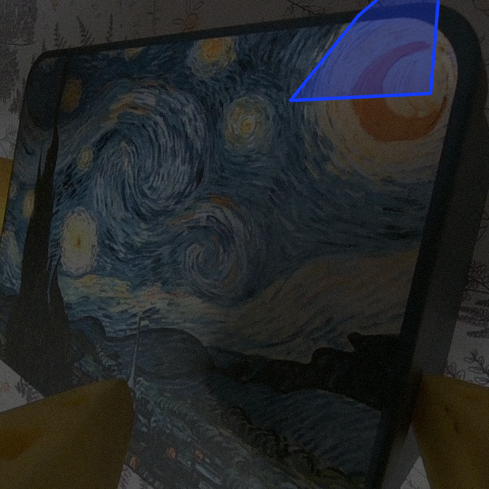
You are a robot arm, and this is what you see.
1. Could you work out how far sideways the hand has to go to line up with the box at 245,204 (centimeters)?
left by 0.6 centimetres
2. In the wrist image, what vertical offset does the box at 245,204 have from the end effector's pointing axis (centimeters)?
up by 3.9 centimetres
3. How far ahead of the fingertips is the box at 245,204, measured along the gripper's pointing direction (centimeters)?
around 2.3 centimetres
